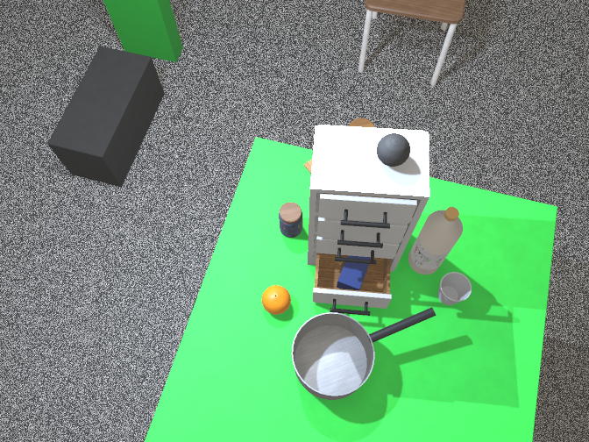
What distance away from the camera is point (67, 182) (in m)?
2.655

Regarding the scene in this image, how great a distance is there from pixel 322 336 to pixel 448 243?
41.1 centimetres

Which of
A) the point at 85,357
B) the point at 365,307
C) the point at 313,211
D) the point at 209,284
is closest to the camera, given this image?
the point at 313,211

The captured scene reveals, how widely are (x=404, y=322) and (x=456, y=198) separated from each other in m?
0.467

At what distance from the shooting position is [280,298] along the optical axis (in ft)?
4.684

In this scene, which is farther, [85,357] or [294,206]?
[85,357]

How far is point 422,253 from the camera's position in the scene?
4.656 feet

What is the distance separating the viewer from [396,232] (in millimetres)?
1255

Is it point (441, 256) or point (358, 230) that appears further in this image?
point (441, 256)

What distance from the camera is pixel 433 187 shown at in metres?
1.635

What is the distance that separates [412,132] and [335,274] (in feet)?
1.628

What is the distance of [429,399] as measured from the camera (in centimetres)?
139.1

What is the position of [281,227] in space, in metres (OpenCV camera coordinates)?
(-0.036, 0.019, 1.530)

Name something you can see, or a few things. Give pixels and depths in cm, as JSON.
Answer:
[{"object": "jar", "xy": [290, 219], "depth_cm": 147.4}, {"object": "cup", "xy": [454, 288], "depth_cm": 150.3}, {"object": "block", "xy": [352, 274], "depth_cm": 145.2}, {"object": "pot", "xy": [339, 352], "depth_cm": 143.5}]

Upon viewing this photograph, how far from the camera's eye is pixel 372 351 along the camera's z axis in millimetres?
1329

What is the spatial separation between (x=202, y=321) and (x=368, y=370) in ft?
1.503

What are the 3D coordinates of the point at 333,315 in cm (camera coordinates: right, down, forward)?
(9.8, 23.7, 137.7)

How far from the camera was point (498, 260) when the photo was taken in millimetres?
1539
